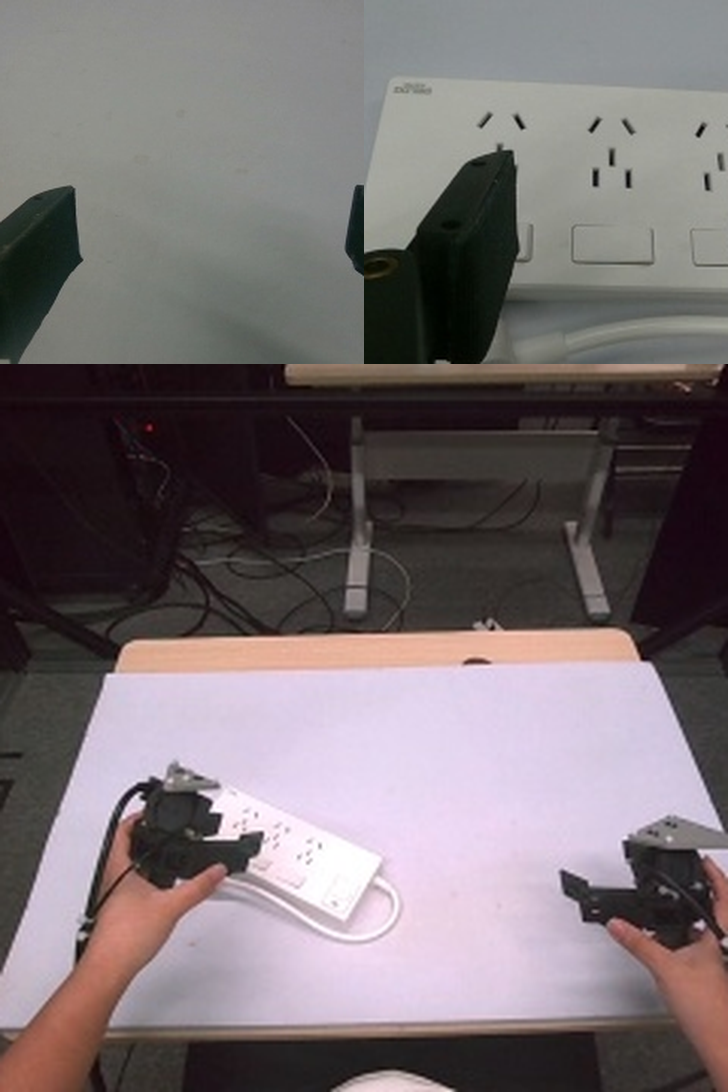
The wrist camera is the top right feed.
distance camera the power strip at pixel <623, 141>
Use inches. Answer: 7.2 inches
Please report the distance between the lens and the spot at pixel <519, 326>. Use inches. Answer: 7.1 inches
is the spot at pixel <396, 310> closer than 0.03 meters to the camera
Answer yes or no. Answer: no
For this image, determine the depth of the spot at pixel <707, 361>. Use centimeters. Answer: 17.2 centimeters
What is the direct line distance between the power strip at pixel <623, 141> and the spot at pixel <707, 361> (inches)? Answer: 3.6 inches
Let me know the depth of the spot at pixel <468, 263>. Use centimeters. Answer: 7.6 centimeters
